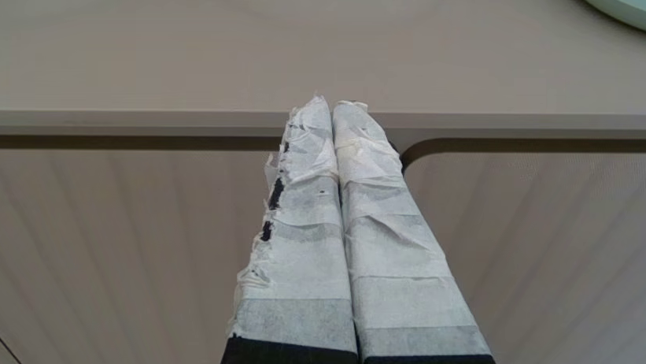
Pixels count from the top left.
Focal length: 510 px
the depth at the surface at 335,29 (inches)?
~17.1 inches

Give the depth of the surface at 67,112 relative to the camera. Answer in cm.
~34.9 centimeters

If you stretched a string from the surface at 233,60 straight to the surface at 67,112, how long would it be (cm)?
~12.8 centimeters

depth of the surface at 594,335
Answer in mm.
~649 millimeters

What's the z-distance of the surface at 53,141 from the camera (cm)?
~37.2 centimeters

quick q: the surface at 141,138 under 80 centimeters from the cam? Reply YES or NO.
YES

